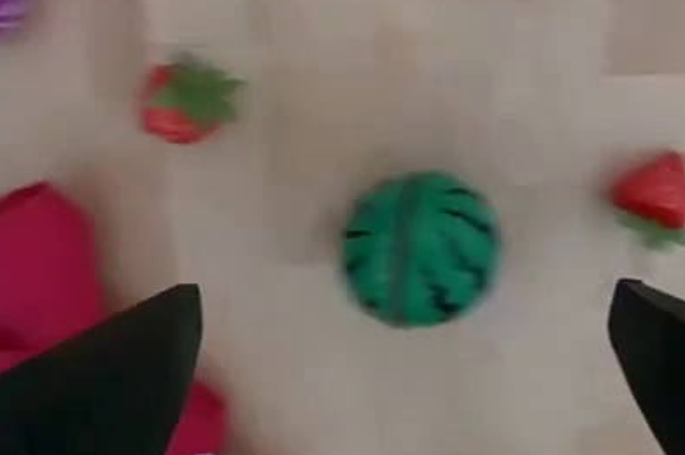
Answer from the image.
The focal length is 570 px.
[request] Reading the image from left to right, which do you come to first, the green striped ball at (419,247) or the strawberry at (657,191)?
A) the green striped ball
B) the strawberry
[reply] A
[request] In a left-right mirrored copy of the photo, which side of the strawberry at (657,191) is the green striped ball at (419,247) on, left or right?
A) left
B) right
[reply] B
